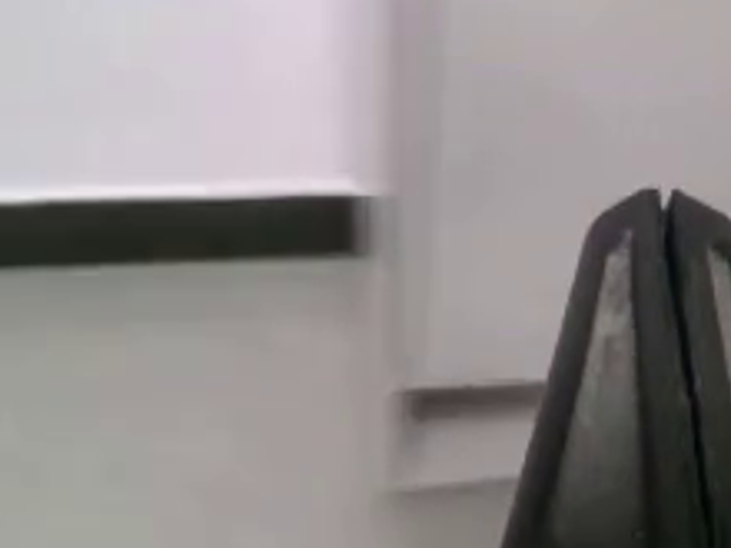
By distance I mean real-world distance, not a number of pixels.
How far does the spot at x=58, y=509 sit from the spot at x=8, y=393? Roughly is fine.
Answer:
about 93 mm
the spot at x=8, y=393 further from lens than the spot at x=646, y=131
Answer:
yes
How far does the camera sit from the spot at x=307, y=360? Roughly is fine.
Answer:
about 779 mm
